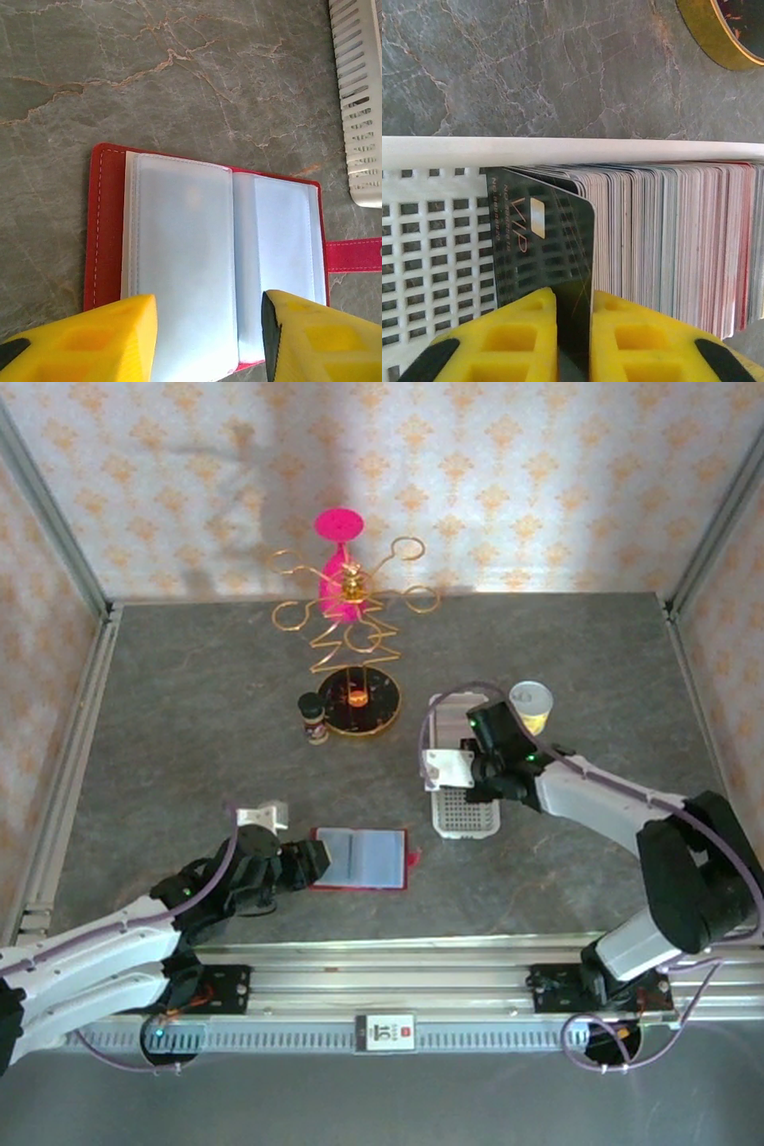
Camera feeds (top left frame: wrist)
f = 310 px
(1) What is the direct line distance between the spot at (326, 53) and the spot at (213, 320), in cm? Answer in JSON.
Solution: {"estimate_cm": 24.1}
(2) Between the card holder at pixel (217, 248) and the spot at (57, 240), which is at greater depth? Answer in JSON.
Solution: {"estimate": "card holder at pixel (217, 248)"}
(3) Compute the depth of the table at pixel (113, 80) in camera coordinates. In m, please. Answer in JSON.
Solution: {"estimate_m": 0.142}
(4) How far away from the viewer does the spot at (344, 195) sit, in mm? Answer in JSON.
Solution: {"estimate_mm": 246}
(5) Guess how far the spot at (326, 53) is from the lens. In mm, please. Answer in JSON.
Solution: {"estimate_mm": 264}
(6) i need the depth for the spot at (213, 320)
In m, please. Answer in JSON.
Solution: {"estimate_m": 0.138}
